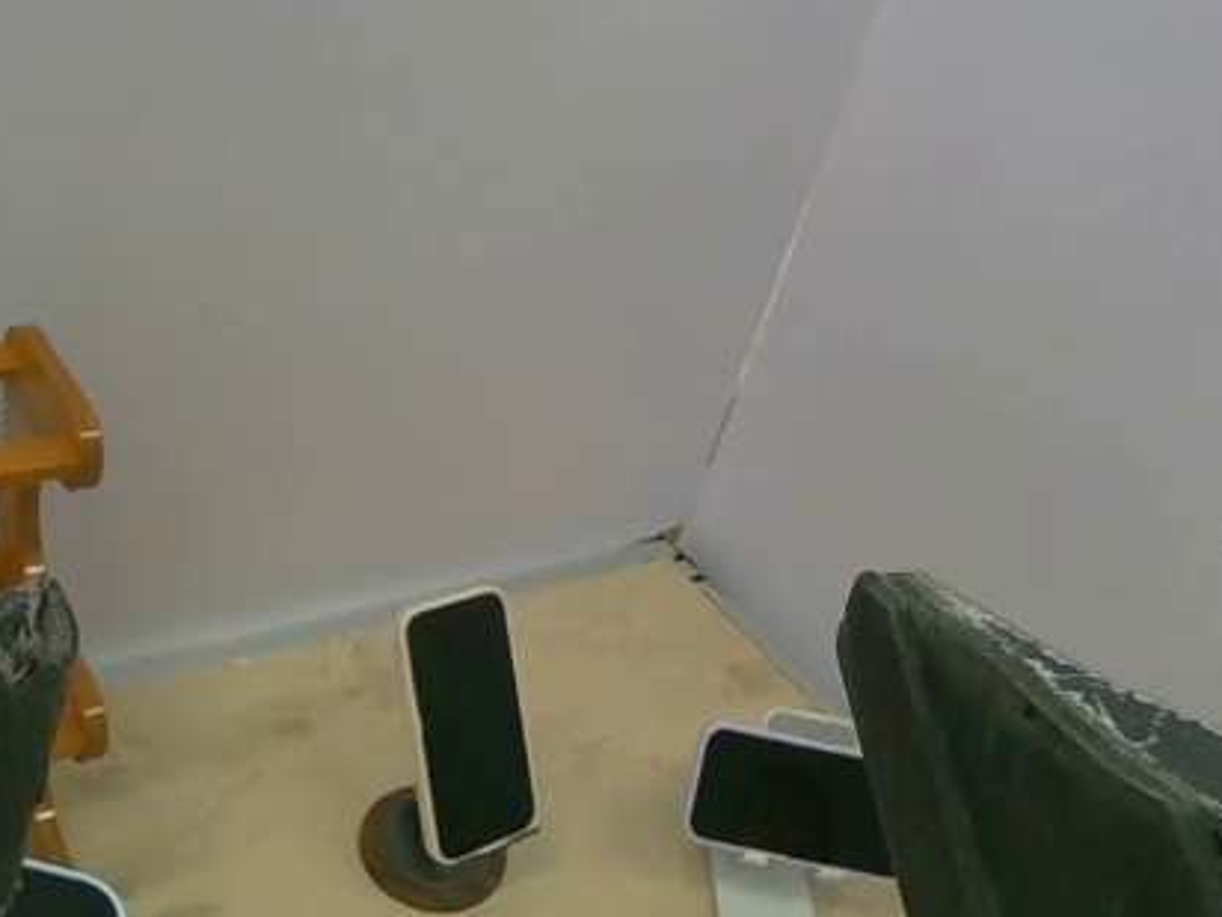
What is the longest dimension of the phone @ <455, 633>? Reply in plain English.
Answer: Roughly 5.9 inches at its longest.
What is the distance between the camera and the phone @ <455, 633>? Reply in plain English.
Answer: The camera is 28.8 inches from the phone @ <455, 633>.
